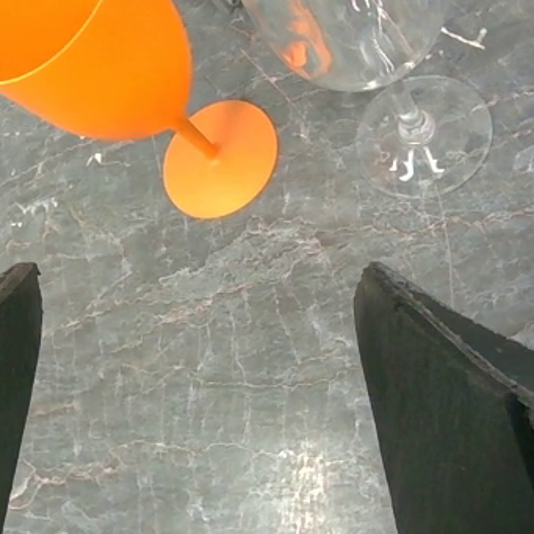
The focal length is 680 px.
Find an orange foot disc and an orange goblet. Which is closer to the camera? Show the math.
Orange foot disc: at (215, 185), depth ≈ 39.0 cm
Orange goblet: at (25, 28), depth ≈ 30.3 cm
Depths: 30.3 < 39.0
Closer to the camera: orange goblet
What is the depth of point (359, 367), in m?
0.32
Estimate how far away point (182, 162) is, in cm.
40.7
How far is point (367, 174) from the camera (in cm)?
35.1
